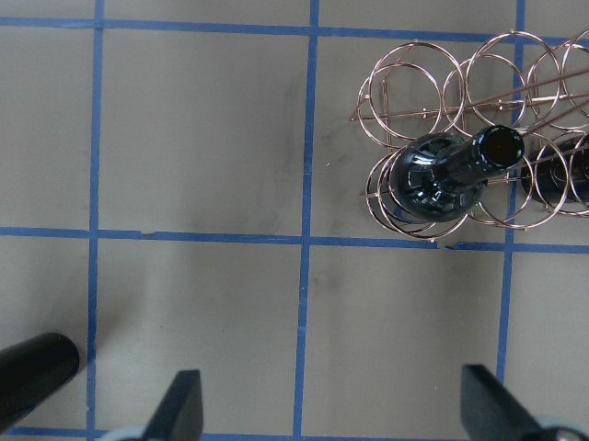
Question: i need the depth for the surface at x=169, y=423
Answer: 11.2 cm

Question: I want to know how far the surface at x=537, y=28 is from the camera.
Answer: 48.5 cm

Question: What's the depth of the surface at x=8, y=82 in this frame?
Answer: 48.1 cm

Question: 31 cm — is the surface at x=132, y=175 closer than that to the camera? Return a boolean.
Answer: False

